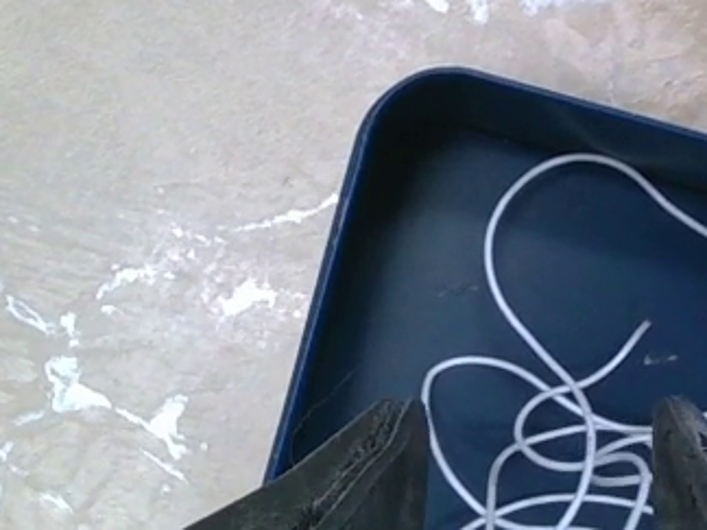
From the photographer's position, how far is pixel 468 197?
0.26 metres

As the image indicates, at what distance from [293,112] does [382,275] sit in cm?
5.2

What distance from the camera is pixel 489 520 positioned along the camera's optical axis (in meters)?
0.25

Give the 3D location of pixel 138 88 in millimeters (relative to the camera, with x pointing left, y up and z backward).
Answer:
(56, 48, -274)

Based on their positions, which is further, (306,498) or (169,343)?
(169,343)

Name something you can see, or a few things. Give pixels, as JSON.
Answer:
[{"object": "navy tray", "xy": [376, 166]}, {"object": "white cable", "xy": [546, 483]}]

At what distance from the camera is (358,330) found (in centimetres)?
25.9

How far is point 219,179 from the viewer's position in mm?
269

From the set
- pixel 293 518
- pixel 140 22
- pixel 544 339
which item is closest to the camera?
pixel 293 518

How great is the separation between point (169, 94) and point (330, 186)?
0.163 feet

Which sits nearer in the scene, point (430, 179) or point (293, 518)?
point (293, 518)

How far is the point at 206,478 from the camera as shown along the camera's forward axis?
0.854 feet

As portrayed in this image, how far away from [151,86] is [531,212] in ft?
0.35

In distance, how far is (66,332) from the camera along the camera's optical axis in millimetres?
267

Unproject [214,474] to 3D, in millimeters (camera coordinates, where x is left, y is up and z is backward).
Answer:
(34, -55, -260)

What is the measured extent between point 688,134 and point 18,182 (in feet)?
0.57

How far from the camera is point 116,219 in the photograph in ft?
0.89

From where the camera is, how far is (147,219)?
10.60 inches
